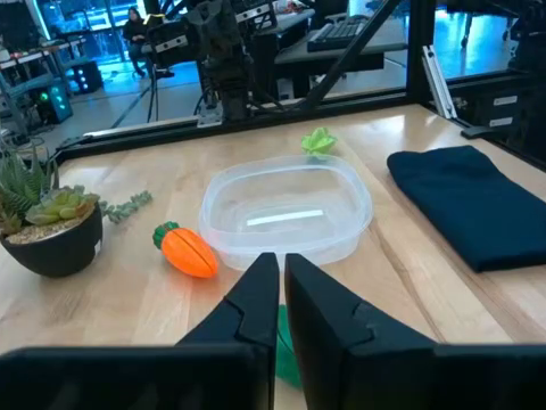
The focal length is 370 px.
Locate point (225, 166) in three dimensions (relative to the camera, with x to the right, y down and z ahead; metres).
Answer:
(-0.077, -0.062, 0.595)

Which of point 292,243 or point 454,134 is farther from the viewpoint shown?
point 454,134

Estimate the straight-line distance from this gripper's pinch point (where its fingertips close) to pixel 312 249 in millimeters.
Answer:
223

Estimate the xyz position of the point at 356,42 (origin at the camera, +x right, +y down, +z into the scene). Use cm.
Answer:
(15.4, -30.1, 69.5)

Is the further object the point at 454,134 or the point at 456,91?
the point at 456,91

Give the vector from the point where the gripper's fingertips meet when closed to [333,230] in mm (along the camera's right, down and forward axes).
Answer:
(61, 7, 289)

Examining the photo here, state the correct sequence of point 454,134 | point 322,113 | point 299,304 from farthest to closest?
point 322,113, point 454,134, point 299,304

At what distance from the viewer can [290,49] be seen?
1153 millimetres

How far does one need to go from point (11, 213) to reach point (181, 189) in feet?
0.737

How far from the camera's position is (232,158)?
24.50 inches

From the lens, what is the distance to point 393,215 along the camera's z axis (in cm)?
41.5

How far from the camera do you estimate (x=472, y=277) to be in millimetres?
319

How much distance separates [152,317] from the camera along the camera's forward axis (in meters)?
0.318

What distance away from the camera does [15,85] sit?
387.2cm

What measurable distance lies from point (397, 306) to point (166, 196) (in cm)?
35.5

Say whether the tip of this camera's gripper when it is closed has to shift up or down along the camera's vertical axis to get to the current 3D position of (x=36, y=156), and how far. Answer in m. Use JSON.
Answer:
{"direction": "up", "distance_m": 0.074}

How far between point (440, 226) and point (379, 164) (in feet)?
0.583

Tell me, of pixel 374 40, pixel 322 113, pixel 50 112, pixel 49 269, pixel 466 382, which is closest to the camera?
pixel 466 382

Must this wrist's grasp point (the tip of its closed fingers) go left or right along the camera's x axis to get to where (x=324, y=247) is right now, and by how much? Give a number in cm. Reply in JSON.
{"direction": "right", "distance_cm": 4.2}

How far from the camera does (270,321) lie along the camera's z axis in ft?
0.219

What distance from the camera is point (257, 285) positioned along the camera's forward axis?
0.083m

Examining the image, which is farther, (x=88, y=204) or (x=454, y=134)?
(x=454, y=134)

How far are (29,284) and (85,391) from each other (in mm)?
431

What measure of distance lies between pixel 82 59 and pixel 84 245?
484.9 centimetres

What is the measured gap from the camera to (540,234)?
33.8cm

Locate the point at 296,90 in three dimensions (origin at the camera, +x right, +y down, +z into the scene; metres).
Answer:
(0.069, -0.347, 1.129)

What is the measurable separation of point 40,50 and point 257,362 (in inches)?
196.68
